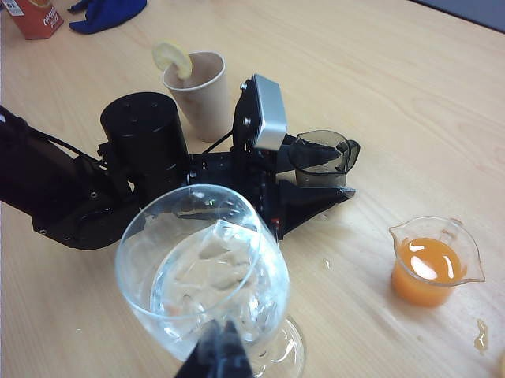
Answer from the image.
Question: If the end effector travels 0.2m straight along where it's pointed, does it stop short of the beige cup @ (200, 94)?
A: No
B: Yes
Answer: B: Yes

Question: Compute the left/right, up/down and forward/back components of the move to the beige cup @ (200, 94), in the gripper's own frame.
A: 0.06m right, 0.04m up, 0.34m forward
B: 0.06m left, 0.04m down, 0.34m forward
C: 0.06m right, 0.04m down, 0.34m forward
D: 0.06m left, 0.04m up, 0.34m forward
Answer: B: 0.06m left, 0.04m down, 0.34m forward

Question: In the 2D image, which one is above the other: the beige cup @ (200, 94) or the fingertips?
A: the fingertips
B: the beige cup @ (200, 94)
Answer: B: the beige cup @ (200, 94)

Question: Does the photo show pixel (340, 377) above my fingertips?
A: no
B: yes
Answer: A: no

